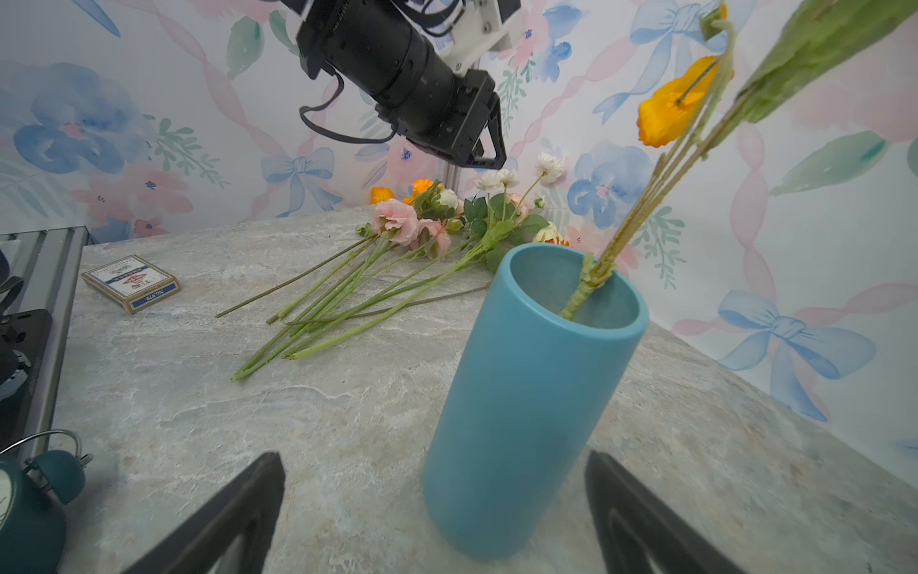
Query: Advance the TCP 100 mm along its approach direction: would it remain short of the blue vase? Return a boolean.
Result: False
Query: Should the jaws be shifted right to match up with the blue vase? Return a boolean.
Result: True
